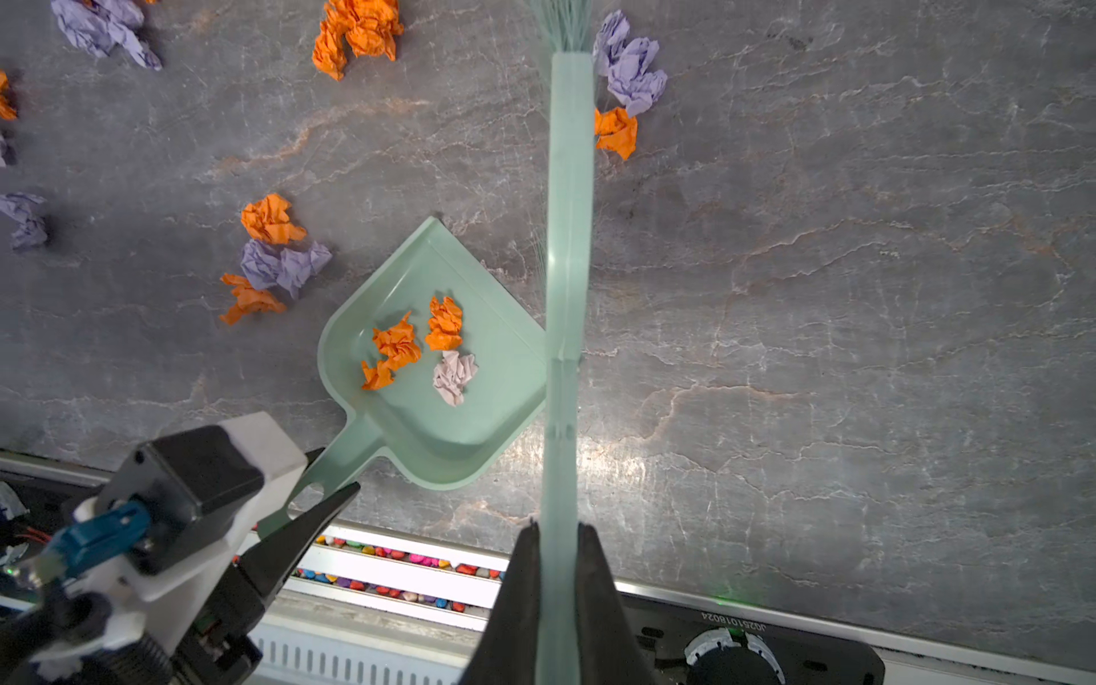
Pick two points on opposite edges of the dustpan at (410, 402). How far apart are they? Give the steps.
Actual size ≈ 14.4 cm
Edge pixels: (328, 321), (481, 472)
Size in pixels = √((481 - 328)² + (472 - 321)²) = 215 px
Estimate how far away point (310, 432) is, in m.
0.300
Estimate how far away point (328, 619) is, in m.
0.308
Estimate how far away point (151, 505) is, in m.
0.135
